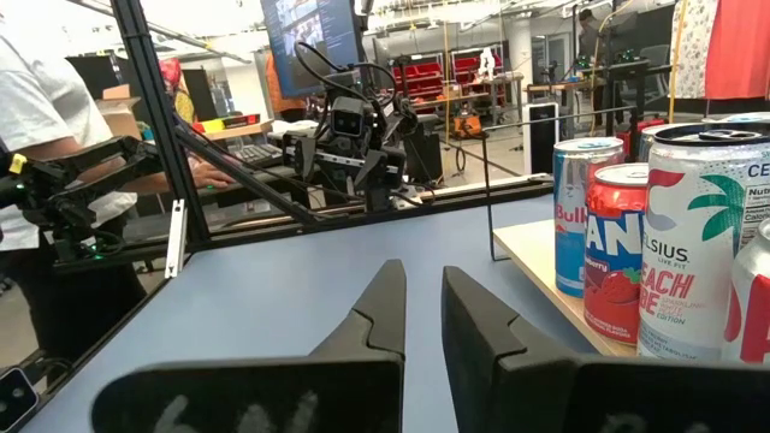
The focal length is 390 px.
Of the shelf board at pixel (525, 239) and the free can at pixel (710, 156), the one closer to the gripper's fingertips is the free can.
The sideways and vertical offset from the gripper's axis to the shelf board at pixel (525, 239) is 159 mm right and 139 mm down.
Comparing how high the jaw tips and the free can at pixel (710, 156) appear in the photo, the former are lower.
